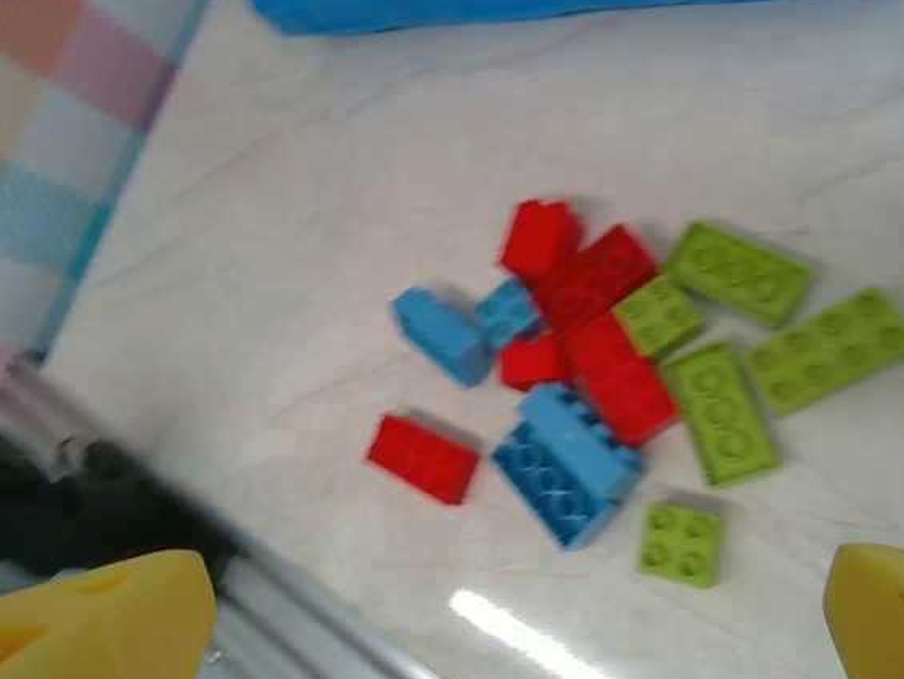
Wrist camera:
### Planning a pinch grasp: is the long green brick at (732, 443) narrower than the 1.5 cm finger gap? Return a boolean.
false

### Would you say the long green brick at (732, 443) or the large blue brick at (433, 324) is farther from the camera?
the large blue brick

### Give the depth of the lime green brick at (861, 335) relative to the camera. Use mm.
264 mm

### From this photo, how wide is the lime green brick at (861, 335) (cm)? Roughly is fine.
3 cm

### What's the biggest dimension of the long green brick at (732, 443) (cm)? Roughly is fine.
6 cm

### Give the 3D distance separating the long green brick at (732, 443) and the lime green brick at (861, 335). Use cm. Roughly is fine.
7 cm

